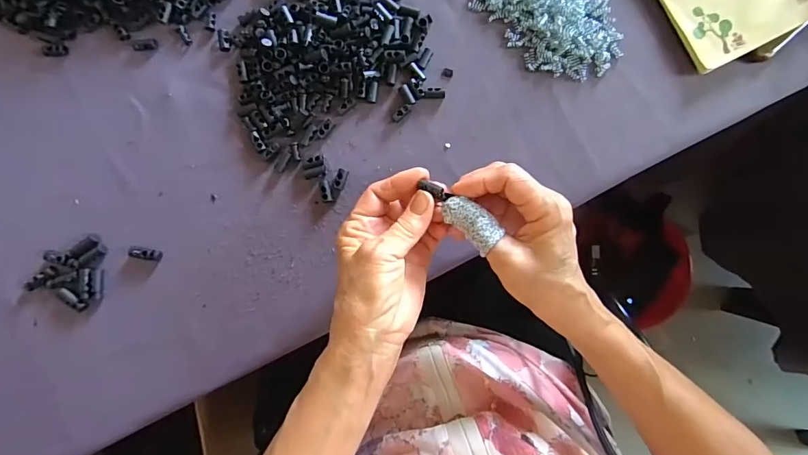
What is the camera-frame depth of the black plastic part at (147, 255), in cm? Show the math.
Edges: (127, 251), (163, 257)
True span parallel to the image plane ≈ 3.0 cm
Apparent span = √((163 - 127)² + (257 - 251)²) = 36 px
Focal length ≈ 420 px
Depth = focal length × true span / apparent span = 420 × 3.0 / 36 = 35.0 cm
